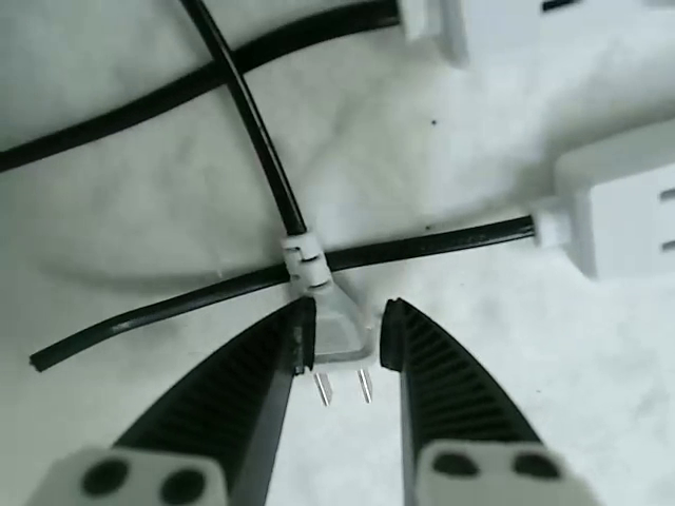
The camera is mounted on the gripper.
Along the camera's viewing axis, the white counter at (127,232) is 125 mm out.
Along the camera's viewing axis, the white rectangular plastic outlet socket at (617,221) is 102 mm out.
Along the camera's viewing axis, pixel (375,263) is 125 mm out.
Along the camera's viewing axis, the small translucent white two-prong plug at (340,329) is 129 mm out.
